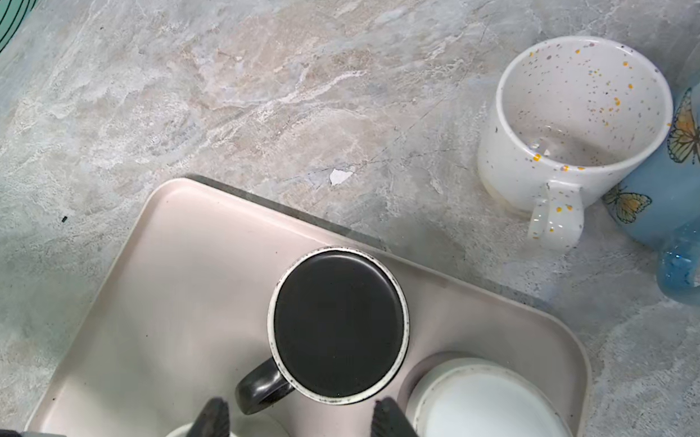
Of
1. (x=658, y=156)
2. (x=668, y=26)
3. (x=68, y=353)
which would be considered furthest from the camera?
(x=668, y=26)

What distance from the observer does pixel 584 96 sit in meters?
0.295

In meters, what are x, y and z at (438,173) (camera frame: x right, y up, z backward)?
(0.074, 0.037, -0.342)

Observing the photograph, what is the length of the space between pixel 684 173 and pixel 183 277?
0.356m

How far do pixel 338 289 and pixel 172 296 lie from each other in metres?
0.190

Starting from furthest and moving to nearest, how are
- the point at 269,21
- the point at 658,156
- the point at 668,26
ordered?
1. the point at 269,21
2. the point at 668,26
3. the point at 658,156

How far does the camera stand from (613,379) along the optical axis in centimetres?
28.0

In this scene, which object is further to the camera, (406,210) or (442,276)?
(406,210)

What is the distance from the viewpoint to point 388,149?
0.355m

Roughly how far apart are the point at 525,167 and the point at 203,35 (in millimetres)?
385

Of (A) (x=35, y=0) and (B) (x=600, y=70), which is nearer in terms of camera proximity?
(B) (x=600, y=70)

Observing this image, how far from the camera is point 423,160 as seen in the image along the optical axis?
1.140 ft

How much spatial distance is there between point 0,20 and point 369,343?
0.716 metres

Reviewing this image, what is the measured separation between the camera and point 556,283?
0.304m

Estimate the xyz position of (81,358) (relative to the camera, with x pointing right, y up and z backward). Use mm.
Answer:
(-245, -120, -319)

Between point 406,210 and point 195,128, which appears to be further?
point 195,128

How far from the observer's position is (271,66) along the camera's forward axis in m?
0.405

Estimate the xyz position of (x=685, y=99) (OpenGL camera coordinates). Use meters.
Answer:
(0.178, 0.061, -0.230)

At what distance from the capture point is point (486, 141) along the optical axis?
0.281 m

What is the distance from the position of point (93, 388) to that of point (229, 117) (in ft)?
0.892

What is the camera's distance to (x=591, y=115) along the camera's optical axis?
30.2cm

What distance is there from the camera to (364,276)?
0.220m

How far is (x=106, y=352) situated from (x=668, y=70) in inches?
20.88
